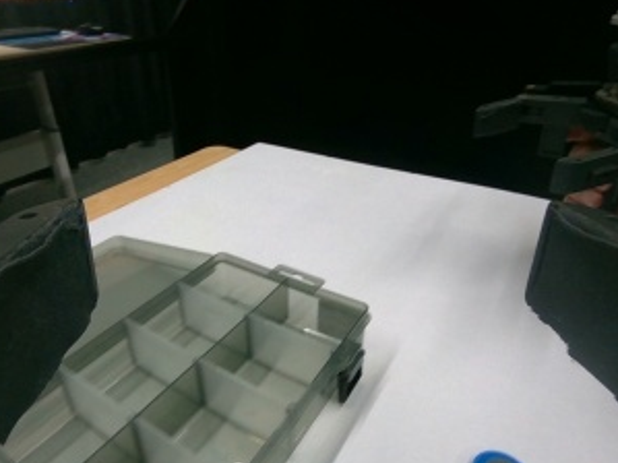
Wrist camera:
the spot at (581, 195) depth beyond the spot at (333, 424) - 9 centimeters
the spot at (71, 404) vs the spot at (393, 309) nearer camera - the spot at (71, 404)
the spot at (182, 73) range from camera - 147 centimeters
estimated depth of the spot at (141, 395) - 28 centimeters
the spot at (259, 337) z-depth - 30 centimeters
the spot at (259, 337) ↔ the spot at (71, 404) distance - 12 centimeters
